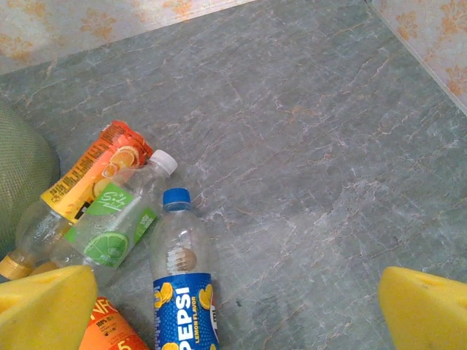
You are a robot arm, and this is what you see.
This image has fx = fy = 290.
quick one: in the image, would the green-labelled bottle at (109, 227) go down or up to get to the orange-labelled bottle at (90, 172)?
1) up
2) down

1)

Gripper needs to line up with the green-labelled bottle at (109, 227). Right or left?
1) right
2) left

2)

Along the horizontal axis of the image, is the green-labelled bottle at (109, 227) left or right of the blue Pepsi bottle at (182, 277)?
1) left
2) right

1)

Choose right or left: where is the blue Pepsi bottle at (182, 277) relative to the orange-labelled bottle at (90, 172) in the photo?
1) left
2) right

2)

To get to the blue Pepsi bottle at (182, 277), what vertical direction in the photo does the orange-labelled bottle at (90, 172) need to move in?
1) up
2) down

2)

